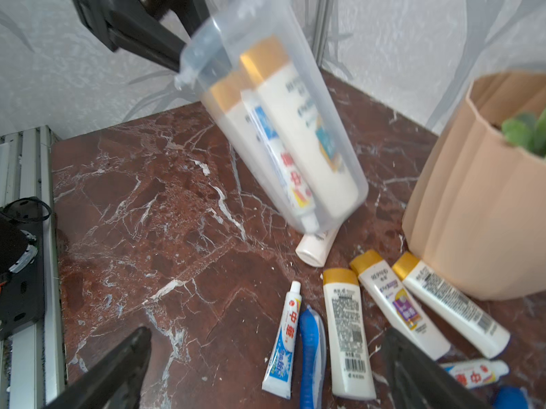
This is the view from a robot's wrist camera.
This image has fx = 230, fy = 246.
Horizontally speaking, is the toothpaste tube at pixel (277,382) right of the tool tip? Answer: yes
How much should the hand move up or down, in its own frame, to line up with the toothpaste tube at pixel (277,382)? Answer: down: 159 mm
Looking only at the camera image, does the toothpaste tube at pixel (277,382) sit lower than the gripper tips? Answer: yes
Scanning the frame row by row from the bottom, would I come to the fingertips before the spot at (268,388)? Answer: no
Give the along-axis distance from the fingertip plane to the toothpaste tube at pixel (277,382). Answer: 68 mm
